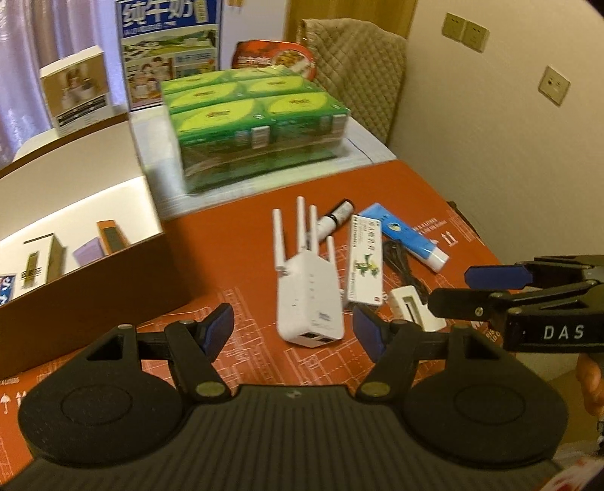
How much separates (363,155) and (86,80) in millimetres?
556

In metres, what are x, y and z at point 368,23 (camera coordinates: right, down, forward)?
(0.228, -0.661, 0.654)

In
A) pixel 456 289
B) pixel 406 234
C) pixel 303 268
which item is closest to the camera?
pixel 456 289

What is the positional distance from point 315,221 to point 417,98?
86.3 centimetres

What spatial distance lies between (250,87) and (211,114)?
0.112 metres

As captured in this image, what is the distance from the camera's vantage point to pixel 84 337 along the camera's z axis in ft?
0.715

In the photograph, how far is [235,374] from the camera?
24.6 cm

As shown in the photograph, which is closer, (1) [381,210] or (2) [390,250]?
(2) [390,250]

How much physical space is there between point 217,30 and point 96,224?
463mm

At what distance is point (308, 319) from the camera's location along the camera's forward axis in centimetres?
23.6

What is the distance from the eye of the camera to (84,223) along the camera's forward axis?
32.8 cm

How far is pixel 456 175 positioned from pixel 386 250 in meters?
0.744

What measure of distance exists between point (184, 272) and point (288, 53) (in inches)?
22.50

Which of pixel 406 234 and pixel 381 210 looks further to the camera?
pixel 381 210

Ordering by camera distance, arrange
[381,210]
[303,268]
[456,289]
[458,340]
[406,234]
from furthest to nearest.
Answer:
[381,210] > [406,234] > [303,268] > [456,289] > [458,340]

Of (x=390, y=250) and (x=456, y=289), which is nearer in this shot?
(x=456, y=289)

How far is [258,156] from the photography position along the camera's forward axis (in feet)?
1.282

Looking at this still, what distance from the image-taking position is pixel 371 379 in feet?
0.211

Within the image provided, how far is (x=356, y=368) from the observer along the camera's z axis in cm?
26.2

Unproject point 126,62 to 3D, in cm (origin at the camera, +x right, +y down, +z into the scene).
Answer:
(-35.8, -37.8, 43.3)

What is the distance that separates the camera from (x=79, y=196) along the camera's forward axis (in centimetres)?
34.3

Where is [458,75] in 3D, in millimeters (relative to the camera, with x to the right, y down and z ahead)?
(546, -545, 698)

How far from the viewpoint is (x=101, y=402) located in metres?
0.046
